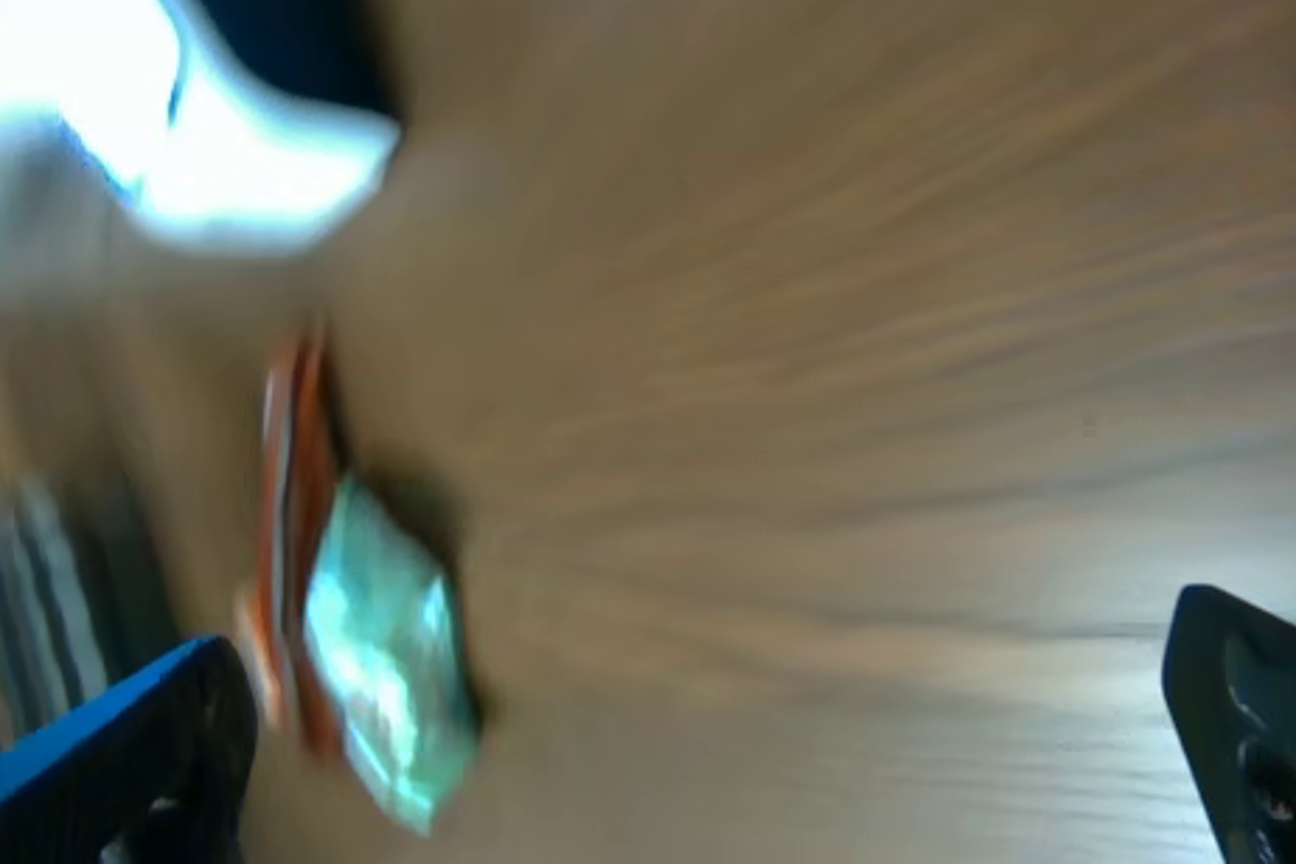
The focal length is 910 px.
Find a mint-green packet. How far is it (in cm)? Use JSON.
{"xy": [385, 649], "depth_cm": 32.2}
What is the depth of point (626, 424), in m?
0.256
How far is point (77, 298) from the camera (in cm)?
58.8
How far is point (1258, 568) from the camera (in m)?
0.155
